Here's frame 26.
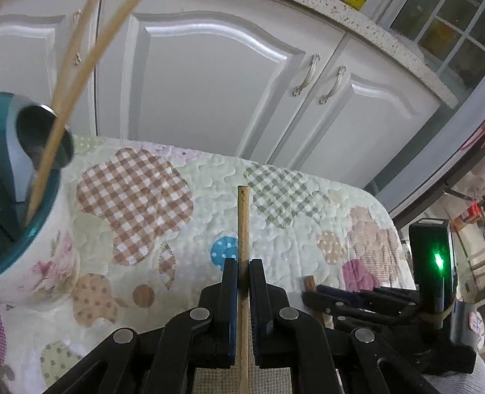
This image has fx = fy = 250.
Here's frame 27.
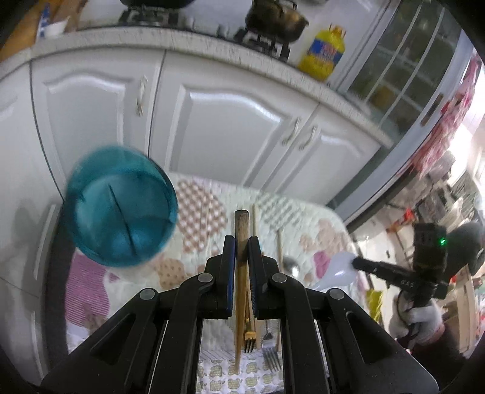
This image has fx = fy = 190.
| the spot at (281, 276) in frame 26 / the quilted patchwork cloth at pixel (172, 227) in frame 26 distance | 12.4 cm. |
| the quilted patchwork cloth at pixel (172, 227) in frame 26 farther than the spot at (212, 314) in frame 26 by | 16.5 cm. |
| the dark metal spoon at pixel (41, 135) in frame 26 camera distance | 7.9 cm. |
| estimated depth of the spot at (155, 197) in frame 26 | 25.4 cm. |
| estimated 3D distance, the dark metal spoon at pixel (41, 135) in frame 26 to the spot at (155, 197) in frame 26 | 17.7 cm. |
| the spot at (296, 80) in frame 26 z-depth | 46.1 cm. |
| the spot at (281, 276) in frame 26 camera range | 24.9 cm. |
